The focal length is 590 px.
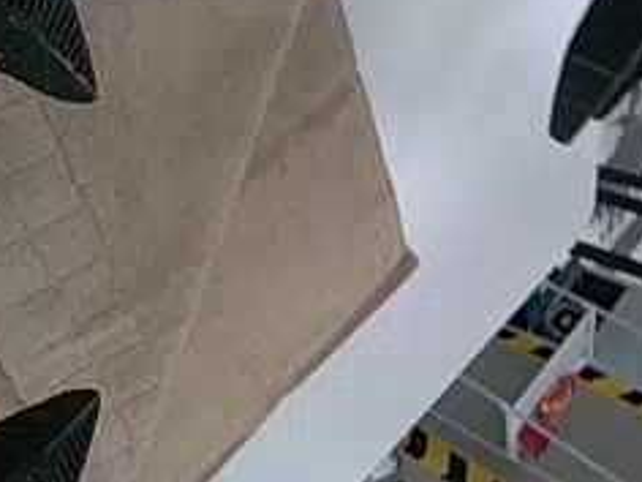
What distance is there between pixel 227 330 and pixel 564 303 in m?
2.543

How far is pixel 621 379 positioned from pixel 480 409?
0.630 m

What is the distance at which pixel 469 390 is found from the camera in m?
2.362

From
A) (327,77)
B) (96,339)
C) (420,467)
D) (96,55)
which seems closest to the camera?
(96,55)

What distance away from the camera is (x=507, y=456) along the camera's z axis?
6.890 ft

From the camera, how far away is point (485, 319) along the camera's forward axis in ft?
2.293

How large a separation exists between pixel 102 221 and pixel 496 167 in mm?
416

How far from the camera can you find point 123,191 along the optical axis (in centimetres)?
31.7

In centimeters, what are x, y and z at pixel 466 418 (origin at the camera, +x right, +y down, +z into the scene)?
(56.4, 68.7, 227.8)

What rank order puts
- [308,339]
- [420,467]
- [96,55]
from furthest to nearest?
[420,467], [308,339], [96,55]

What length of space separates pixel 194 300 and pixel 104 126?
12.1cm

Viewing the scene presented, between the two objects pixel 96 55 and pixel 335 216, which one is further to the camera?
pixel 335 216

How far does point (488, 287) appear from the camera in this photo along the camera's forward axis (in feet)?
2.215

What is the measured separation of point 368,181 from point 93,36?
23.5cm

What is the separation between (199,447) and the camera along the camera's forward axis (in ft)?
1.402

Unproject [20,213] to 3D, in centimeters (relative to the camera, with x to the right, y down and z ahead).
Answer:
(-14.4, -1.3, 28.3)

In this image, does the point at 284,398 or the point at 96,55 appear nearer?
the point at 96,55

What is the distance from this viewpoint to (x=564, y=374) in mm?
2088

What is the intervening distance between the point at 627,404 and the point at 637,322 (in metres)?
0.416

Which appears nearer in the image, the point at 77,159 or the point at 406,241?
the point at 77,159

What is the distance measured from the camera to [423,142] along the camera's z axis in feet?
1.650

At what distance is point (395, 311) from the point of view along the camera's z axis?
22.03 inches

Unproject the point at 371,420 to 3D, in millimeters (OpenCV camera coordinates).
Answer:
(51, 181, 593)
